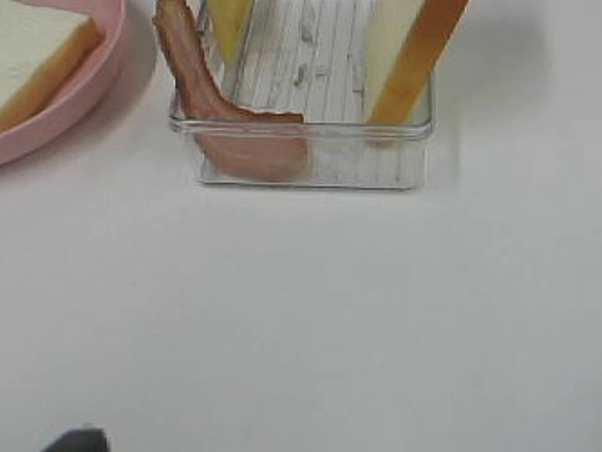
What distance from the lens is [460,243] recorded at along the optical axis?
44.9 cm

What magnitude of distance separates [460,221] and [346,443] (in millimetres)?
137

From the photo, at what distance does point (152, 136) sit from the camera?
0.52 metres

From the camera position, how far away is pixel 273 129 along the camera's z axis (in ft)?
1.47

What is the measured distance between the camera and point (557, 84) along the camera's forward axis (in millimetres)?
521

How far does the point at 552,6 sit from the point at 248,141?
23.4cm

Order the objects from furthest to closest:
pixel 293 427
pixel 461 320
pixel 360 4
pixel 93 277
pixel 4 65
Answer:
pixel 360 4 > pixel 4 65 > pixel 93 277 > pixel 461 320 > pixel 293 427

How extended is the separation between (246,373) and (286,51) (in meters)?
0.23

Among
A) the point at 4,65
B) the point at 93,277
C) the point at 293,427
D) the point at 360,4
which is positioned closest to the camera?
the point at 293,427

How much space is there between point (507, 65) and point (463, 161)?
8.4 cm

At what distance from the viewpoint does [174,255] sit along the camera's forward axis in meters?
0.46

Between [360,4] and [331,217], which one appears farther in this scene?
[360,4]

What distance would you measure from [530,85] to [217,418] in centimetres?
26.9

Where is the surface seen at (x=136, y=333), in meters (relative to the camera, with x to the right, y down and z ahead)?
(-0.077, 0.050, 0.427)

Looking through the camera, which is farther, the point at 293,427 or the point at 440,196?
the point at 440,196

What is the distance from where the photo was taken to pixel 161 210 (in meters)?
0.48

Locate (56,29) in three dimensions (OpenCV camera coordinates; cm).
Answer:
(-14.2, -11.4, 54.3)

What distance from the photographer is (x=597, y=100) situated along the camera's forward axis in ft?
1.67

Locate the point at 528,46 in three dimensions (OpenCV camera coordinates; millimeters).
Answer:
(138, -109, 544)

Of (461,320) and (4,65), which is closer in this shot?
(461,320)

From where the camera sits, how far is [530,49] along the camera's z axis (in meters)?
0.54

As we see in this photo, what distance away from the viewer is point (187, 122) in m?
0.45

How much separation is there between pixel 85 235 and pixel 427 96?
0.620 ft
